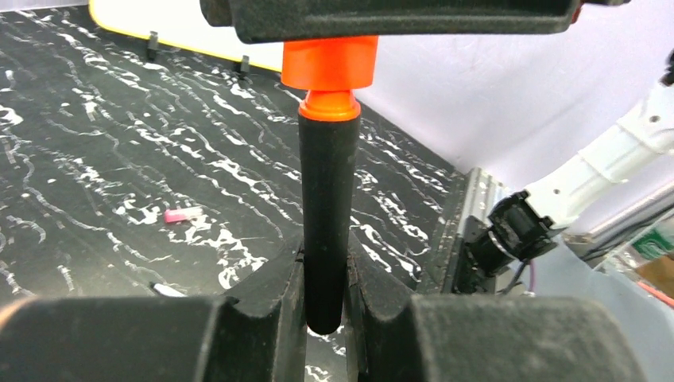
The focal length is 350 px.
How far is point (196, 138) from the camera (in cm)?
48.2
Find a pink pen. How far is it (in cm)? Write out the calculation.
Pixel: (183, 214)
Edge pixels: (165, 216), (202, 212)
Size in pixels = sqrt((202 - 165)^2 + (216 - 212)^2) = 37 px
True size ≈ 4.0 cm
Depth = focal length * true size / size in pixels = 350 * 4.0 / 37 = 37.8 cm
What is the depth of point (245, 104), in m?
0.582
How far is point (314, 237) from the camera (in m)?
0.102
